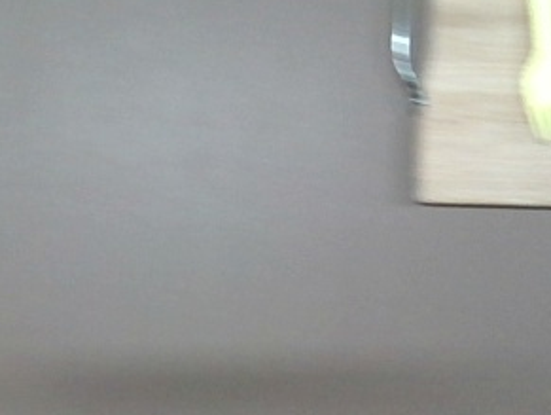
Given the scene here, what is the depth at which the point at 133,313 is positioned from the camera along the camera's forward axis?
1.637 ft

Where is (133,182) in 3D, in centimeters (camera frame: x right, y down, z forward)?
(-9.8, -1.6, 50.2)

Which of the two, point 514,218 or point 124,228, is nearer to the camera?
point 124,228

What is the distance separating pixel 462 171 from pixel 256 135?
14.4 centimetres

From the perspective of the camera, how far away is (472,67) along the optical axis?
20.73 inches

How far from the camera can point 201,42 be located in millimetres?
512

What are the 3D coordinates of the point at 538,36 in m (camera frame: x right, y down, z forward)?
(0.174, -0.112, 0.528)

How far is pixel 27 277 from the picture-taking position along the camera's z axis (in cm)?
49.0

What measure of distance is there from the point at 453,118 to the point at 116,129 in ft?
0.754

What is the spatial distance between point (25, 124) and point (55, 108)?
0.076ft

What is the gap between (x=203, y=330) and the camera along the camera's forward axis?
1.656ft

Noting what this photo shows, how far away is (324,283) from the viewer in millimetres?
517

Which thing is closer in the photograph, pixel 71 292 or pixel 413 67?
pixel 71 292

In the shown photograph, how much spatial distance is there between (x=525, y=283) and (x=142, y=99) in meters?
0.297

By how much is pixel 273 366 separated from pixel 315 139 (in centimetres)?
16.0

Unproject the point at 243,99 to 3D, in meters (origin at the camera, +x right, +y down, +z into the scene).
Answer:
(-0.023, -0.072, 0.514)

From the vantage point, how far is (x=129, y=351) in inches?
19.59

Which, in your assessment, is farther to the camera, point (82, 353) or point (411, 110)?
point (411, 110)

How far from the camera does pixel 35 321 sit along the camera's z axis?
490 mm

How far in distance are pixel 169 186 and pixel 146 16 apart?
11.5cm

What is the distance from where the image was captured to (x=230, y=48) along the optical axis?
0.514 m
